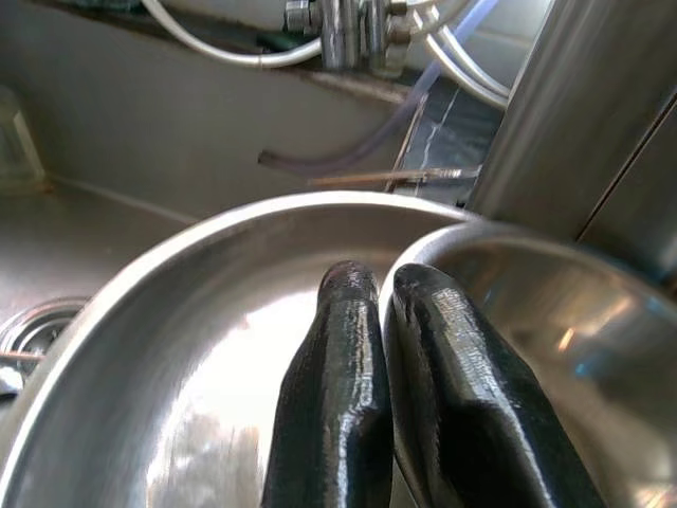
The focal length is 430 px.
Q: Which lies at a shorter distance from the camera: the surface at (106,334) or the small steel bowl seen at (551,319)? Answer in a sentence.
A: The surface at (106,334) and the small steel bowl seen at (551,319) differ in depth, and the closer of them is the surface at (106,334).
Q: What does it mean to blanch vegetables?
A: Boil them briefly, then cool them quickly.
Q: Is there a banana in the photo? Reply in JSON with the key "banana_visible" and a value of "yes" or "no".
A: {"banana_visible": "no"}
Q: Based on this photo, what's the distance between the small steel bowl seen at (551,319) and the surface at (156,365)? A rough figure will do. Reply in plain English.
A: Straight-line distance, the small steel bowl seen at (551,319) to the surface at (156,365): 14 cm.
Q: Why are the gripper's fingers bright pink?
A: The gripper's fingers are not pink; they are black.
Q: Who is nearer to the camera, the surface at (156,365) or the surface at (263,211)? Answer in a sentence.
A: Of the surface at (156,365) and the surface at (263,211), the camera is closer to the surface at (156,365).
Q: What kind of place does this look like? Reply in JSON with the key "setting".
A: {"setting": "sink area"}
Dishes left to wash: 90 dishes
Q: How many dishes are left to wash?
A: There are 90 dishes left to wash.
